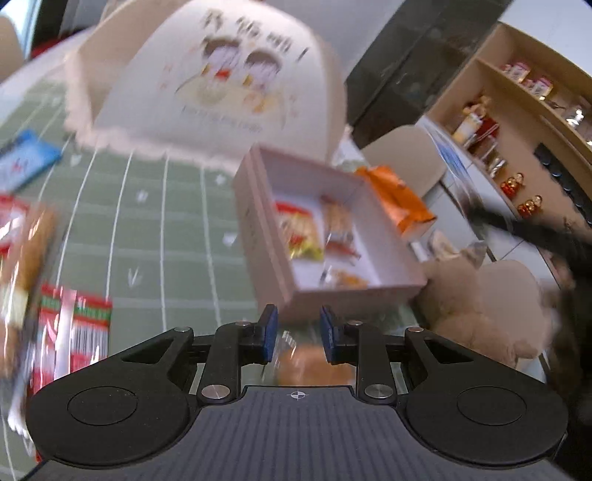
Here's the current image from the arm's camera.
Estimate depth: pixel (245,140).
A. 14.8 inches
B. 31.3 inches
A
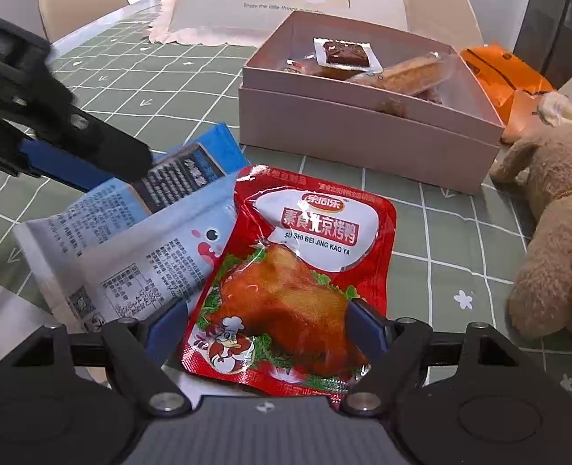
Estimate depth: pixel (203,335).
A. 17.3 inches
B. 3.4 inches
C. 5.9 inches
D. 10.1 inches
C
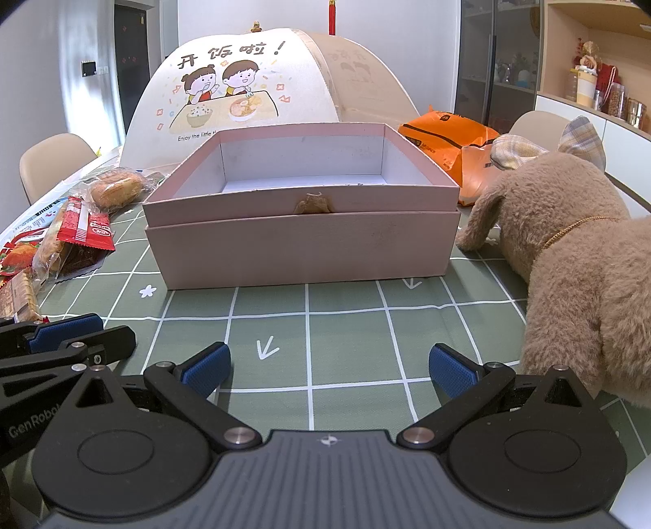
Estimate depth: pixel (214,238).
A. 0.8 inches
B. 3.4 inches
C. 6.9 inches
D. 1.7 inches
C
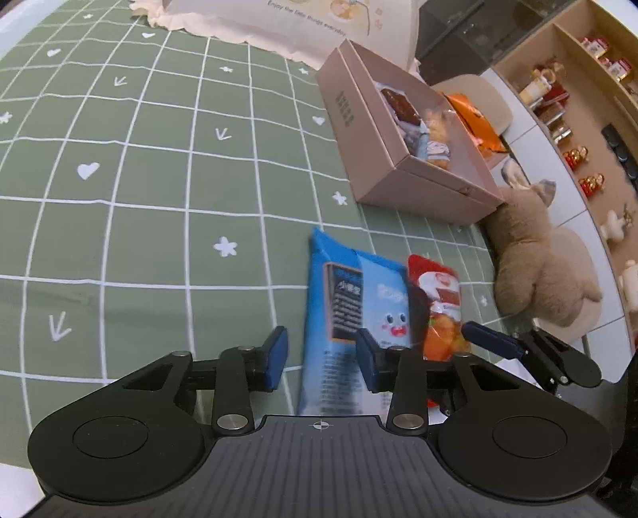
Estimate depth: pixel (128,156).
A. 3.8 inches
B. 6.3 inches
B
